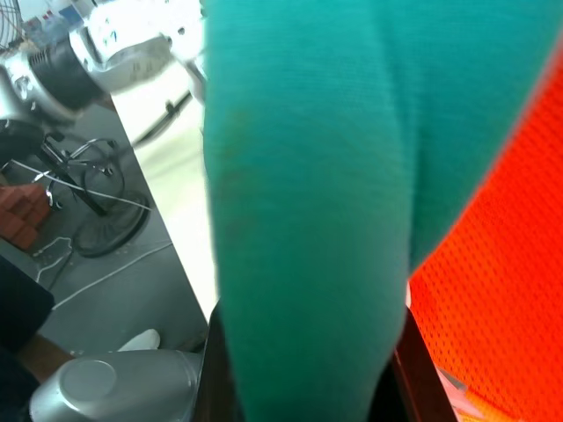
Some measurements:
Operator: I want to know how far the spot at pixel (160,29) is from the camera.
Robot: About 9.4 in.
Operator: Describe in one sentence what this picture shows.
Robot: A blurry teal fabric-like object fills the middle of the view in front of a pale tabletop, with bright orange-red mesh material on the right and a robot arm, cables and a grey floor on the left.
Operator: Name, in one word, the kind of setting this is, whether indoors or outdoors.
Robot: Indoors
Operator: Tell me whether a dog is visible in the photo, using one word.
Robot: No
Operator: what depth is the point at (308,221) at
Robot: About 2.4 in.
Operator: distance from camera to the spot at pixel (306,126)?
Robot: About 2.4 in.
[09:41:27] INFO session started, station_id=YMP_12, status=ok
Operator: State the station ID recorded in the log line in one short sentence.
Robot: The station ID is YMP_12.
